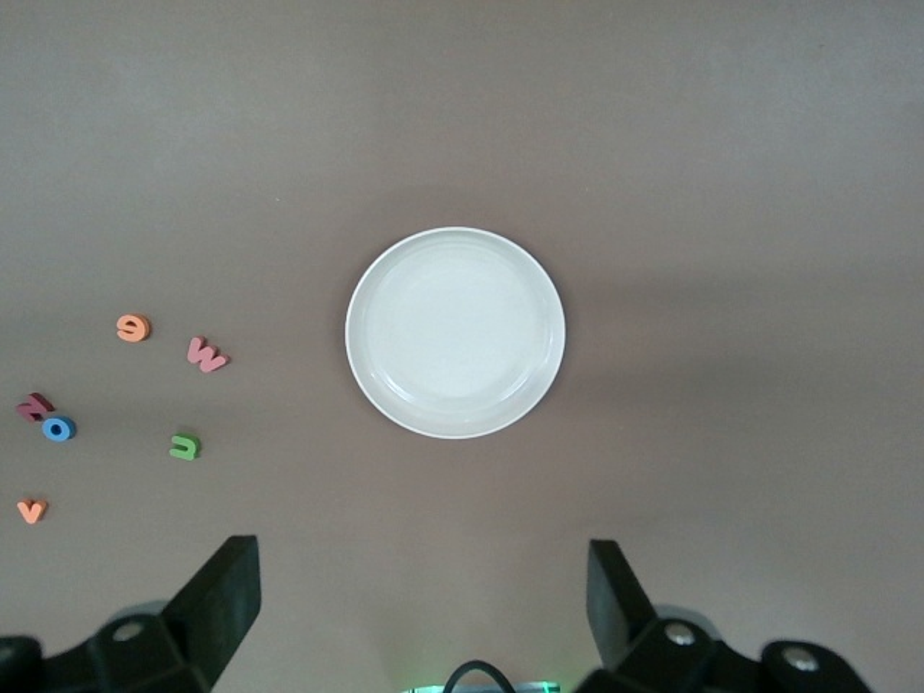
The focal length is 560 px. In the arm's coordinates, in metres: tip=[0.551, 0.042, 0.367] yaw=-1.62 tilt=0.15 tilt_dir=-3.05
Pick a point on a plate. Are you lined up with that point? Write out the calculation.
Plate: at (454, 316)
Going straight down, the gripper lands at: (440, 308)
Error right in the picture ≈ 0.011 m
Error up in the picture ≈ -0.008 m
Picture right, in the arm's axes = (cos(yaw), sin(yaw)) = (cos(-1.62), sin(-1.62)) = (-0.049, -0.999)
Picture up, in the arm's axes = (-sin(yaw), cos(yaw)) = (0.999, -0.049)
Move = error right × picture right + error up × picture up = 0.011 × (-0.049, -0.999) + (-0.008) × (0.999, -0.049) = (-0.009, -0.011) m
Target = tip + move = (0.551, 0.042) + (-0.009, -0.011) = (0.542, 0.031) m
Distance to move = √((-0.009)² + (-0.011)²) = 0.014 m
Lined up (within 0.02 m)? 0.014 < 0.02, so yes
